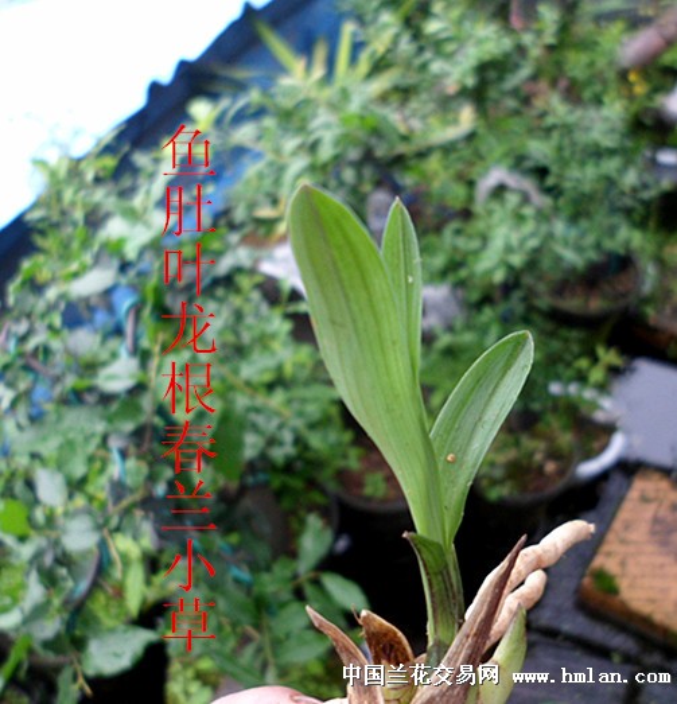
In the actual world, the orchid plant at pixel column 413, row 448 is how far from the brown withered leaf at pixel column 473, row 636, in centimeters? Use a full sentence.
A string stretched from the orchid plant at pixel column 413, row 448 to the brown withered leaf at pixel column 473, row 636 would measure 3.1 centimetres.
